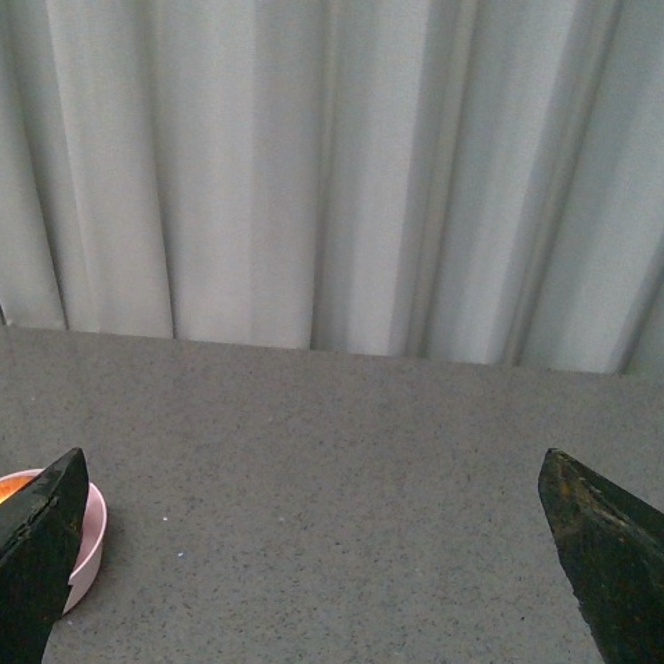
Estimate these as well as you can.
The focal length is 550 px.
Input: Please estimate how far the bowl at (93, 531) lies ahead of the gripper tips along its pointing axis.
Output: 201 millimetres.
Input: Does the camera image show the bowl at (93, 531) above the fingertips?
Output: No.
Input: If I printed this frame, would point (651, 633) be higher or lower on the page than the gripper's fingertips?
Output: Lower.
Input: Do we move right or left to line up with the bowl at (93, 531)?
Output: Left.
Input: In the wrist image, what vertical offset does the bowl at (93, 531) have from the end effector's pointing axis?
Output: Down by 255 millimetres.
